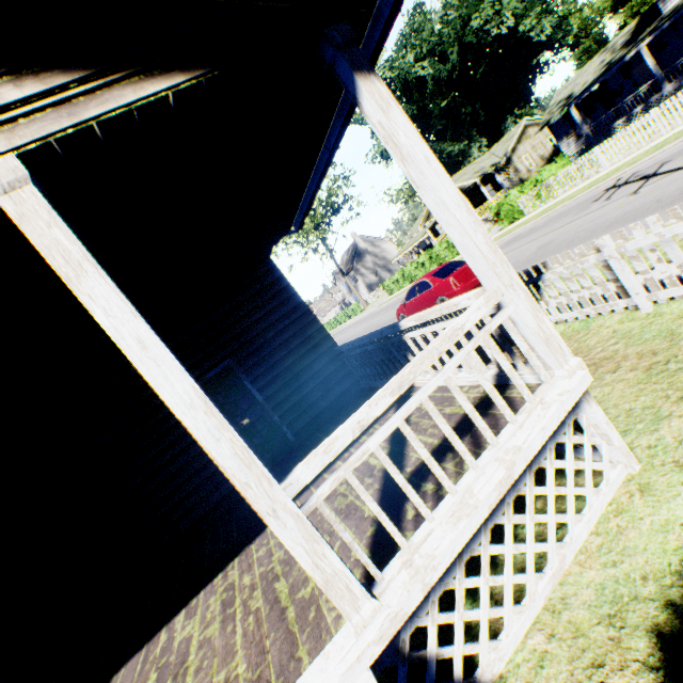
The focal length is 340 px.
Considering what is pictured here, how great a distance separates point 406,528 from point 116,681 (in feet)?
12.4

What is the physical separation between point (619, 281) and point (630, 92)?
35680 mm

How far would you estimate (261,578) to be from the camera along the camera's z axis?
3.54m

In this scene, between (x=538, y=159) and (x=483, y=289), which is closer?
(x=483, y=289)

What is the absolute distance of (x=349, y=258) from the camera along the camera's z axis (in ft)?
222

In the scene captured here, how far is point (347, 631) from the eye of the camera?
7.13 feet

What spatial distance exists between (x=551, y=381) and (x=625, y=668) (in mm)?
1851

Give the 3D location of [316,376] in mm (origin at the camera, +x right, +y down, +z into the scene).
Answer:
(-540, 747, 7355)

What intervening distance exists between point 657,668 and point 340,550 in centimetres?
214

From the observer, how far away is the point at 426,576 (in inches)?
85.6

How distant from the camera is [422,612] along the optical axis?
235cm

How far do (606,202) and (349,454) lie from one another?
13140mm

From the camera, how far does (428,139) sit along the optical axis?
72188 millimetres

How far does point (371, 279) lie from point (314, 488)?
62.3 meters

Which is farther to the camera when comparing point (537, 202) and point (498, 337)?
point (537, 202)

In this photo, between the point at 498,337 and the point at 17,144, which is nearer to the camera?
the point at 17,144

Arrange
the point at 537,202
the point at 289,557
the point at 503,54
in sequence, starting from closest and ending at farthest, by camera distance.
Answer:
1. the point at 289,557
2. the point at 537,202
3. the point at 503,54

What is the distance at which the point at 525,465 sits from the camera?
109 inches

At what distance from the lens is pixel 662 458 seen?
2975mm

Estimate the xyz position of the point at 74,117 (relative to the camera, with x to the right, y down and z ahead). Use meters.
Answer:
(-1.57, -1.31, 2.00)

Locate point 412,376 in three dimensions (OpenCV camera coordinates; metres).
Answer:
(0.52, 0.26, 2.53)

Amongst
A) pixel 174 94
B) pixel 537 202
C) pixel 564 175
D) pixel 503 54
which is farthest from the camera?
pixel 503 54

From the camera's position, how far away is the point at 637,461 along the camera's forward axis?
3.10 meters
